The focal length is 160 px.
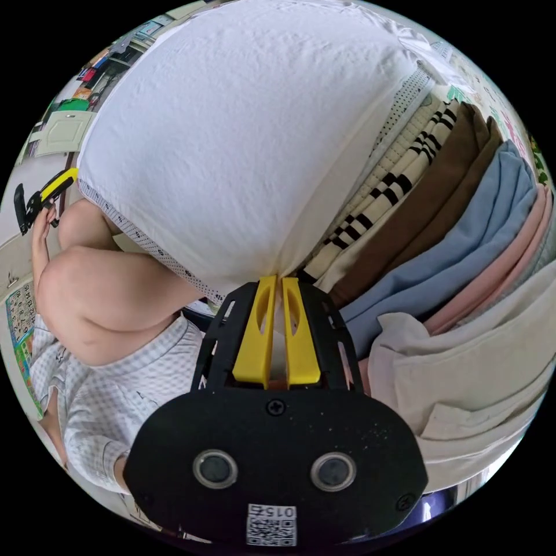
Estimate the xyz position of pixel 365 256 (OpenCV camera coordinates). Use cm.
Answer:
(9.3, -2.6, 15.5)

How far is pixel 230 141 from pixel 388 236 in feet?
0.621

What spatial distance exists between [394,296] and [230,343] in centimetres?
15.4

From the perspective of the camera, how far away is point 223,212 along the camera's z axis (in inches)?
6.26

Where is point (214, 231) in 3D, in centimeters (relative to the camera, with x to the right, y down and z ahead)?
(-6.8, -5.5, 16.8)

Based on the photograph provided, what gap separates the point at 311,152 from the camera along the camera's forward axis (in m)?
0.125

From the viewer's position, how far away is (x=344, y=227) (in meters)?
0.169

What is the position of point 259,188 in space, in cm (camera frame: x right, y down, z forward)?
(-1.6, -9.2, 14.6)

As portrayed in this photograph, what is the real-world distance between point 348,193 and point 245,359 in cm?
17.8

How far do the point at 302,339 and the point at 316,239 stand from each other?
11.2cm

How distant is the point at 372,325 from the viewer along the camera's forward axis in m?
0.152

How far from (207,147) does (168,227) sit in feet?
0.352

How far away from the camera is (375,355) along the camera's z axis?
5.22 inches

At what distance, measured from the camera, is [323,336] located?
0.243 ft

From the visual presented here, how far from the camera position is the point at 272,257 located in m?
0.170

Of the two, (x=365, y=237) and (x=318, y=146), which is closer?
(x=318, y=146)

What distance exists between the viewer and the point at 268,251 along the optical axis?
16.8 cm

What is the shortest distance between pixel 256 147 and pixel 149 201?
152mm

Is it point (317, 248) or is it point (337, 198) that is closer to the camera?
point (337, 198)

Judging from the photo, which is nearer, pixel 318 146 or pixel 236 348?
pixel 236 348

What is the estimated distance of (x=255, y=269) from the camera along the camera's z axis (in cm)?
17.6
